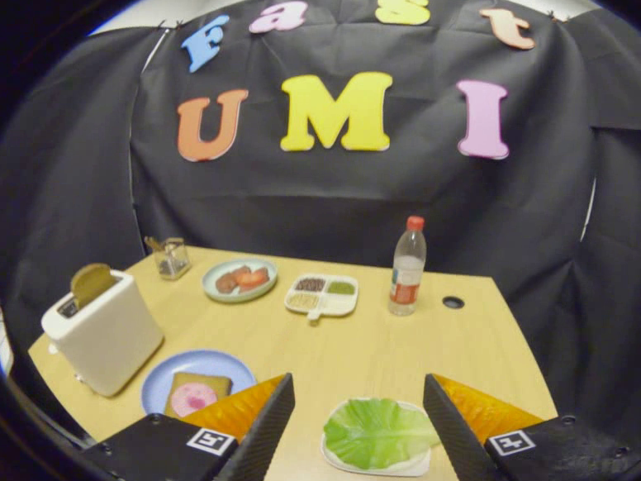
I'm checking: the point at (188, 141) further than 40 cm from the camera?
yep
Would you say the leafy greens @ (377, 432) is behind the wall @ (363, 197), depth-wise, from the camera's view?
nope
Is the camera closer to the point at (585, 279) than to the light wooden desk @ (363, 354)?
nope
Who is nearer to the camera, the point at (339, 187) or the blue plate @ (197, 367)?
Should be the blue plate @ (197, 367).
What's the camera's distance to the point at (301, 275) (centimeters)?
That's 67.5 cm.
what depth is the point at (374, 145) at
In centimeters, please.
76.1 cm or so.
